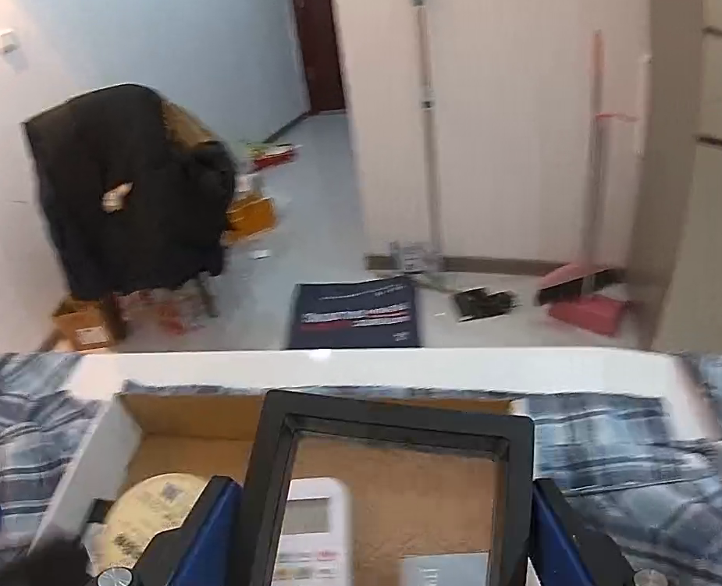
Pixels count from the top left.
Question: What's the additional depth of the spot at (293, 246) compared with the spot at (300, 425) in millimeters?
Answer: Measured from the camera, the spot at (293, 246) sits behind the spot at (300, 425) by 1936 millimeters.

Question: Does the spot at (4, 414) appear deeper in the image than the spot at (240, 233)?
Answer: No

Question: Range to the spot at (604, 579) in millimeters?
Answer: The spot at (604, 579) lies at roughly 66 millimeters from the camera.

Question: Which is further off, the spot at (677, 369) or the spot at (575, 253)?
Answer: In terms of distance to the camera, between the spot at (677, 369) and the spot at (575, 253) the larger belongs to the spot at (575, 253).

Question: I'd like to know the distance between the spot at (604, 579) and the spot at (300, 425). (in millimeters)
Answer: Measured in 3D, the distance from the spot at (604, 579) to the spot at (300, 425) is 77 millimeters.

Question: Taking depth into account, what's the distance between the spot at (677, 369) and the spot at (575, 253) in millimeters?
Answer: The distance from the spot at (677, 369) to the spot at (575, 253) is 1358 millimeters.

